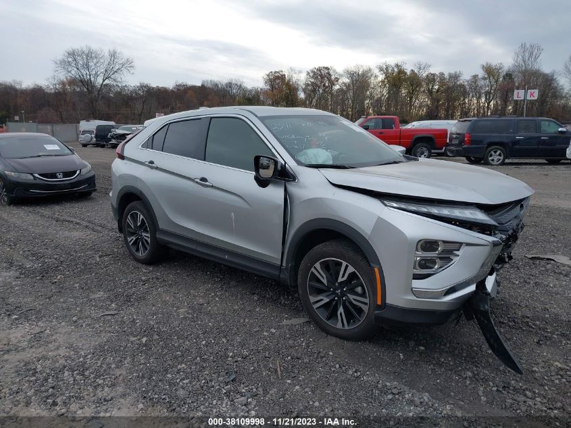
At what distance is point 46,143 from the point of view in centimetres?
1054

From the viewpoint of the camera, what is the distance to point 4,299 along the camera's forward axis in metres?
4.41

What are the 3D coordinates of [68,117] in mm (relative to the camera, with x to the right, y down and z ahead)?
(-34495, -15260, 71625)

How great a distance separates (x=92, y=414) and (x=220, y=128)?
2.70m

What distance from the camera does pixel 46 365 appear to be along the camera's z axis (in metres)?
3.22

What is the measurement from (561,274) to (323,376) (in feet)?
10.5

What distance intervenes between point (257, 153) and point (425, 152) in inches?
641

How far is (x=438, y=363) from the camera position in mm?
3182

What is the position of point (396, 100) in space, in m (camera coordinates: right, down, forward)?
(11.09, -11.36, 45.06)

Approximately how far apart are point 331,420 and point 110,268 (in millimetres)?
3595

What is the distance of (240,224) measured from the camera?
13.0 feet

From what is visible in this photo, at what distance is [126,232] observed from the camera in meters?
5.50

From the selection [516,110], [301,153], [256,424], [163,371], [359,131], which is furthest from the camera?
[516,110]

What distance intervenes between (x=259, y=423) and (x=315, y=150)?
7.29 ft

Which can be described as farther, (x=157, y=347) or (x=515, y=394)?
(x=157, y=347)

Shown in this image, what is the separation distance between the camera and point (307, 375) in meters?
3.05

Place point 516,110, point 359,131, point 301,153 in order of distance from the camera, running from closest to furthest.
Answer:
point 301,153, point 359,131, point 516,110

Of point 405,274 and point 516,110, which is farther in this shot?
point 516,110

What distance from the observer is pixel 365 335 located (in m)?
3.29

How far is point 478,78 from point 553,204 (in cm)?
4146

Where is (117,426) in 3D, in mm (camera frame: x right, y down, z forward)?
(-965, 1217, 2584)

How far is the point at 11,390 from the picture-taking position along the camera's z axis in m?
2.92

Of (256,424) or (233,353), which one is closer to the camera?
(256,424)
